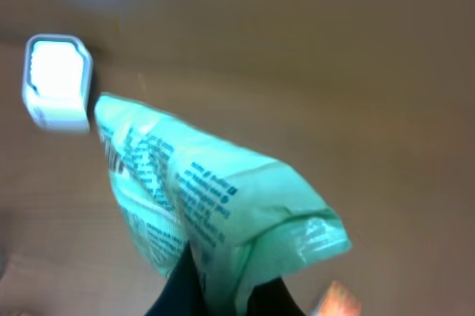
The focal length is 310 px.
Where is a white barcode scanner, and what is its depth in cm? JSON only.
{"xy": [57, 75], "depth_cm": 48.5}
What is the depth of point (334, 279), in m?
0.472
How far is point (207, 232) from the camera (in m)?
0.073
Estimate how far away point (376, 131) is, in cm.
58.4
